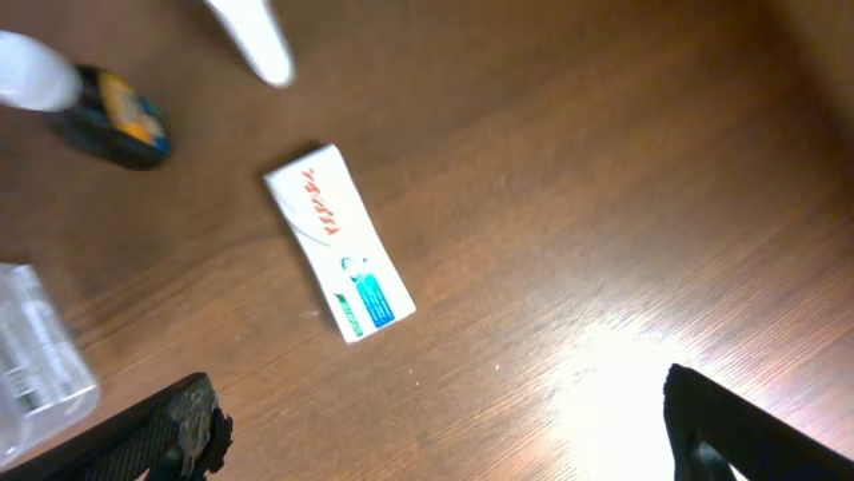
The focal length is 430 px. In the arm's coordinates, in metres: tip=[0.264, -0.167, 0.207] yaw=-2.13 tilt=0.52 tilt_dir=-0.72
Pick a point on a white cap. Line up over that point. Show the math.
White cap: at (40, 79)
Going straight down, the gripper lands at: (397, 317)
Offset right in the picture ≈ -0.166 m
Offset up in the picture ≈ 0.115 m
Picture right, in the arm's axes = (cos(yaw), sin(yaw)) = (cos(-2.13), sin(-2.13)) = (-0.531, -0.848)
Picture up, in the arm's axes = (-sin(yaw), cos(yaw)) = (0.848, -0.531)
Move = offset right · picture right + offset up · picture up = -0.166 · (-0.531, -0.848) + 0.115 · (0.848, -0.531) = (0.186, 0.080) m
Target = tip + move = (0.264, -0.167) + (0.186, 0.080) = (0.450, -0.087) m
Length of the move = √(0.186² + 0.080²) = 0.202 m
Already lined up (within 0.02 m)? 0.202 ≥ 0.02, so no
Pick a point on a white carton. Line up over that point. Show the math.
White carton: at (312, 187)
Going straight down, the gripper lands at: (397, 317)
Offset right in the picture ≈ -0.056 m
Offset up in the picture ≈ 0.083 m
Picture right, in the arm's axes = (cos(yaw), sin(yaw)) = (cos(-2.13), sin(-2.13)) = (-0.531, -0.848)
Picture up, in the arm's axes = (-sin(yaw), cos(yaw)) = (0.848, -0.531)
Move = offset right · picture right + offset up · picture up = -0.056 · (-0.531, -0.848) + 0.083 · (0.848, -0.531) = (0.100, 0.003) m
Target = tip + move = (0.264, -0.167) + (0.100, 0.003) = (0.364, -0.164) m
Length of the move = √(0.100² + 0.003²) = 0.100 m
Already lined up (within 0.02 m)? 0.100 ≥ 0.02, so no
